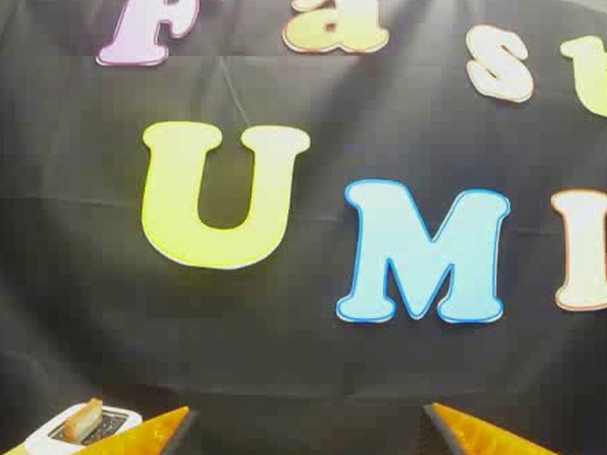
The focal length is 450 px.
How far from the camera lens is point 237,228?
2.572 feet

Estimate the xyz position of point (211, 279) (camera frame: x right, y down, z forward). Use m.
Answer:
(-0.161, 0.103, 0.767)

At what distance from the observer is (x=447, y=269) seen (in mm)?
791

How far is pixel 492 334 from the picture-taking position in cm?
77.1

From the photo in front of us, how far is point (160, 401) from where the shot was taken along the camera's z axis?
72.6 cm

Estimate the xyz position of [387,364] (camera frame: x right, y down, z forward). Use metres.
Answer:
(0.149, 0.278, 0.752)

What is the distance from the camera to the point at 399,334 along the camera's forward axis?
763 millimetres

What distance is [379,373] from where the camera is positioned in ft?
2.454

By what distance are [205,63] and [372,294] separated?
618 mm

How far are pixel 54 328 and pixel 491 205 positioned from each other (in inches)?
34.82

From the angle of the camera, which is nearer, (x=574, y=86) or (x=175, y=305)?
(x=175, y=305)

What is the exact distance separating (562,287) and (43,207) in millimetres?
1053

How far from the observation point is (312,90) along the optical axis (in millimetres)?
845

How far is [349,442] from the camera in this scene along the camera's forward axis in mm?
723

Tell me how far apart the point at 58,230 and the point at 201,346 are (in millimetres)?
374

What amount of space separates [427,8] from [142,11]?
0.656 metres

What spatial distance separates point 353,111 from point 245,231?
33.7 centimetres

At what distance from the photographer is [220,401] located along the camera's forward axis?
0.730 m

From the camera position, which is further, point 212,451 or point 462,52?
point 462,52

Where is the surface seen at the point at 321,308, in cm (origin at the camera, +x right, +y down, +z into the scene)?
(3.2, 16.0, 76.5)
